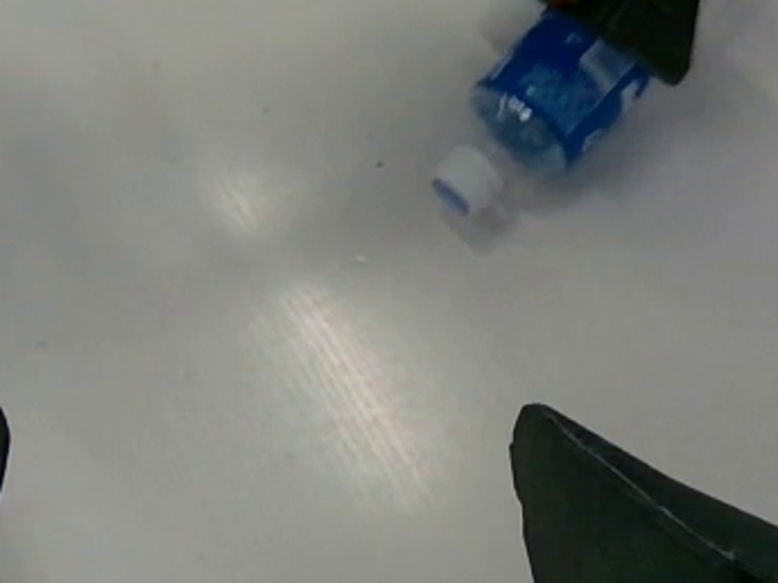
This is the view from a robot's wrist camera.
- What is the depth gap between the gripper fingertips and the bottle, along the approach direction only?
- 260 millimetres
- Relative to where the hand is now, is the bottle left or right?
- right
